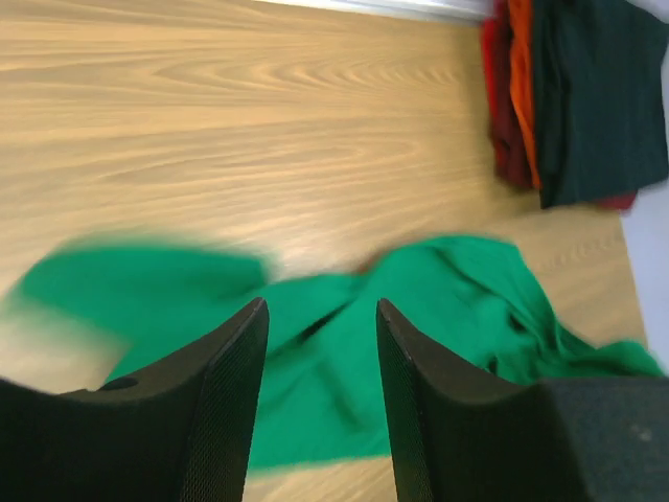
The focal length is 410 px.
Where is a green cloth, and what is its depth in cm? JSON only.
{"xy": [467, 292], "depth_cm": 40.1}
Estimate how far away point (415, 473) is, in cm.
7.8
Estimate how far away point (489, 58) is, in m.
0.458
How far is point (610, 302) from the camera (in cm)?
54.7
